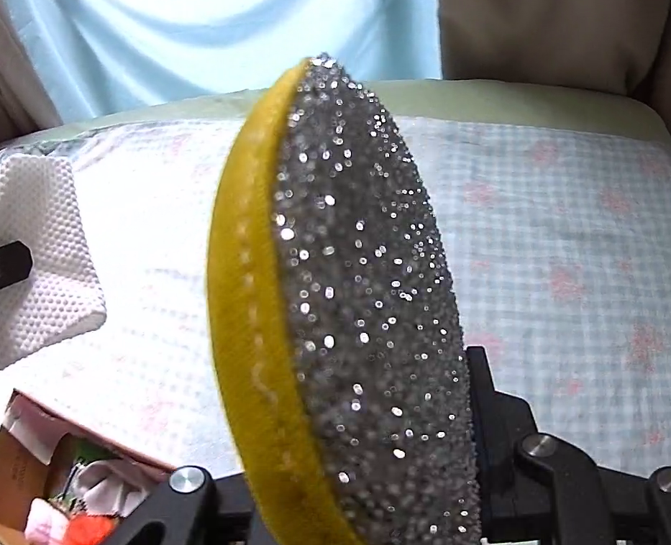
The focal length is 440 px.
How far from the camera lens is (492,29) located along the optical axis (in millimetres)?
626

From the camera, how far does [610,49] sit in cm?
55.0

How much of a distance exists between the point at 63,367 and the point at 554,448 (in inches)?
25.53

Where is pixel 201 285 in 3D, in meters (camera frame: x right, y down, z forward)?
(-0.178, 0.018, 0.565)

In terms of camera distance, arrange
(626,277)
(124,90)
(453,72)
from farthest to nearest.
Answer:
1. (124,90)
2. (453,72)
3. (626,277)

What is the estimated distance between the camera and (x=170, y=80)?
1101 millimetres

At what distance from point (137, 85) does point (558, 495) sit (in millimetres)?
1380

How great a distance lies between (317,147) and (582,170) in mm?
583

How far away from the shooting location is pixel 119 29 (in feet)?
3.215

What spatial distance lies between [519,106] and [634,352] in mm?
438

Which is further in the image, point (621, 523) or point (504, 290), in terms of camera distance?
point (504, 290)

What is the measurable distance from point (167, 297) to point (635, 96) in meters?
0.843

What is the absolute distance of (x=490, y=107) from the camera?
2.097 feet

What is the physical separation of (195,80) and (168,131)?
399 millimetres

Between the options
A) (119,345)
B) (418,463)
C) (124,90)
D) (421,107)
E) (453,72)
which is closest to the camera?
(418,463)

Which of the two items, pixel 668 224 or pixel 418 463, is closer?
pixel 418 463

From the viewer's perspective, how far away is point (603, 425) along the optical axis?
348 millimetres

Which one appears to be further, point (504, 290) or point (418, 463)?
point (504, 290)

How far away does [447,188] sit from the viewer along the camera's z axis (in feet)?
1.831

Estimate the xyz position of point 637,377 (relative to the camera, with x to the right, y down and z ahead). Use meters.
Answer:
(0.298, 0.113, 0.360)

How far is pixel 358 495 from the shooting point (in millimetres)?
47

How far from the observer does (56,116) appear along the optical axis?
114.8cm

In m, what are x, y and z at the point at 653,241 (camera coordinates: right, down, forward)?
(0.384, -0.034, 0.436)
